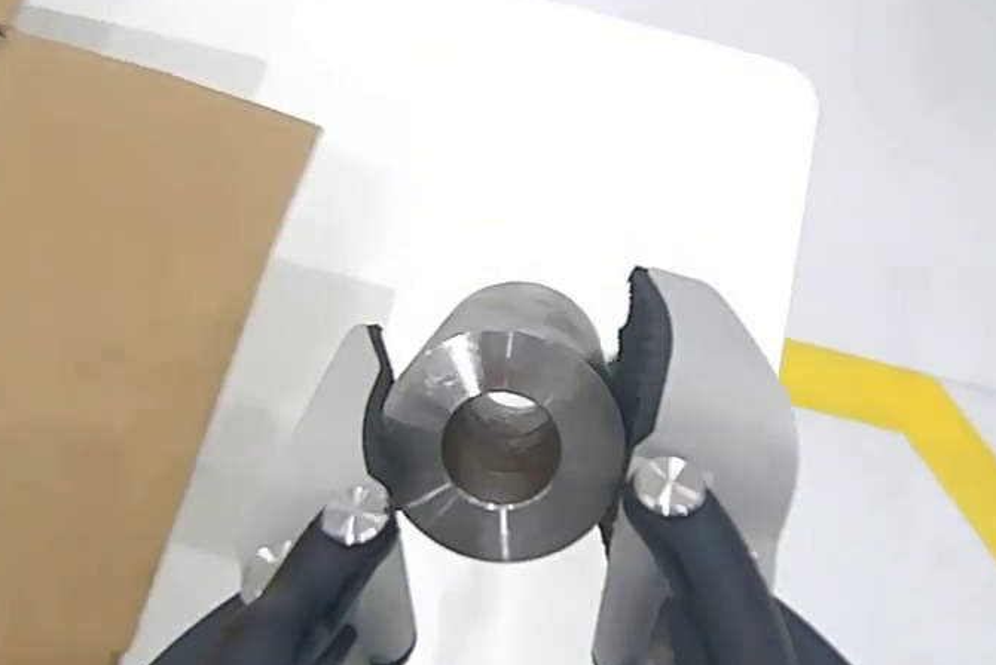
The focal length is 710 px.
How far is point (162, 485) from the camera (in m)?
0.219
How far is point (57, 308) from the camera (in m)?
0.230
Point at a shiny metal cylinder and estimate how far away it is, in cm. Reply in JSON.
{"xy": [509, 454], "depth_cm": 10.2}
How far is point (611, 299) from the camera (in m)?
0.404
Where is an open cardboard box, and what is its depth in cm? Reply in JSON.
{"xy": [34, 351], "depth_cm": 22.6}
